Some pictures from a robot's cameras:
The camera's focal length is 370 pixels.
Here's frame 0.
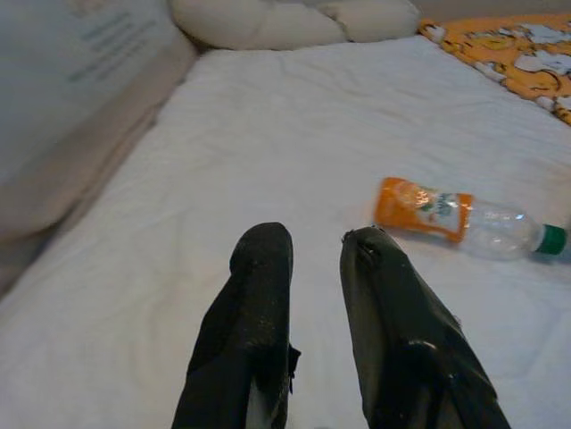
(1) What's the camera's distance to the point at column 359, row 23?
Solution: ~1.057m
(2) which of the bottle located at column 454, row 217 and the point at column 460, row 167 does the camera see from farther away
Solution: the point at column 460, row 167
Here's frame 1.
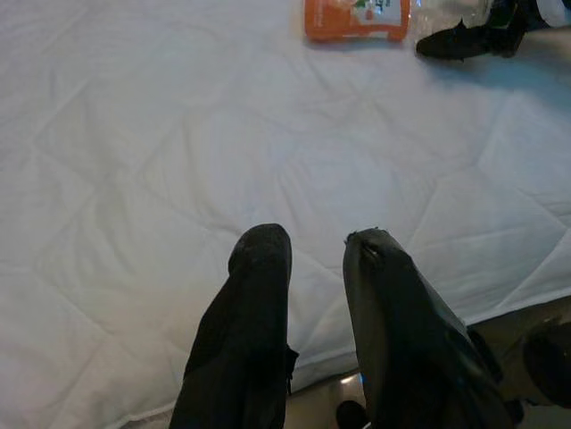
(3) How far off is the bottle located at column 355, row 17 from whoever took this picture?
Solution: ~0.340m
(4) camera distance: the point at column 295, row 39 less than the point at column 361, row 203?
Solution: nope
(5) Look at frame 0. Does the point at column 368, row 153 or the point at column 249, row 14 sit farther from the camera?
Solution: the point at column 249, row 14
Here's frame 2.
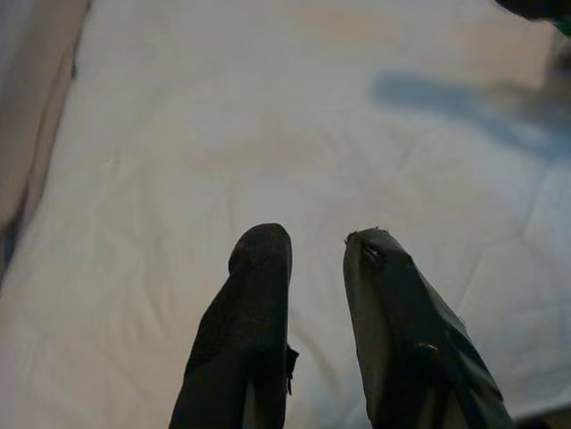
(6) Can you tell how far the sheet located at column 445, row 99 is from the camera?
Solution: ~0.381m
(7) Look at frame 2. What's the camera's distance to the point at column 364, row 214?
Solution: ~0.329m
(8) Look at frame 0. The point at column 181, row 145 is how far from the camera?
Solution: ~0.621m
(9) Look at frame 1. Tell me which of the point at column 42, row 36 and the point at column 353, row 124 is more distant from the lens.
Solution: the point at column 42, row 36
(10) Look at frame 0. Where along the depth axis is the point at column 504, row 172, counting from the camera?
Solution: ~0.502m
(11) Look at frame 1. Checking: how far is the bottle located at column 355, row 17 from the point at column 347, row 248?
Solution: ~0.317m
